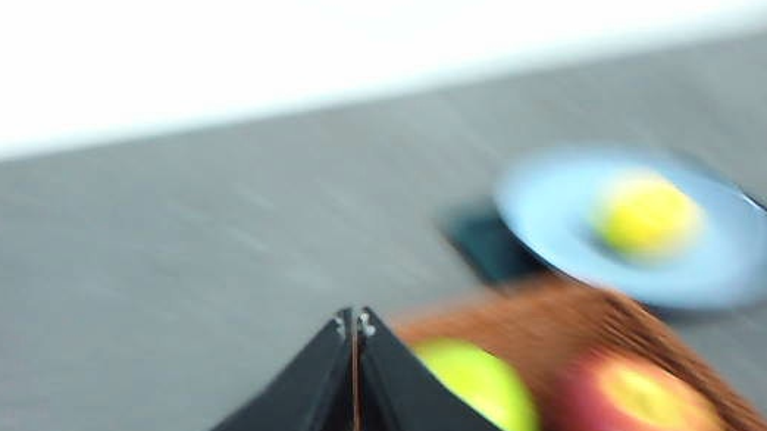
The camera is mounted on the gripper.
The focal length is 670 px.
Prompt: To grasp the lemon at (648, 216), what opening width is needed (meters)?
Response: 0.072 meters

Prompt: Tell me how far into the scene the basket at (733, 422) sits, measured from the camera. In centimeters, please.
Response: 33.9 centimeters

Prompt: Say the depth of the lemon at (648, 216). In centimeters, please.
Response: 51.3 centimeters

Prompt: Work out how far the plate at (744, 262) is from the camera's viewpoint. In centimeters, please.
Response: 52.3 centimeters

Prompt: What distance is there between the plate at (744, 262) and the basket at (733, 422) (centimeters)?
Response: 22.5 centimeters

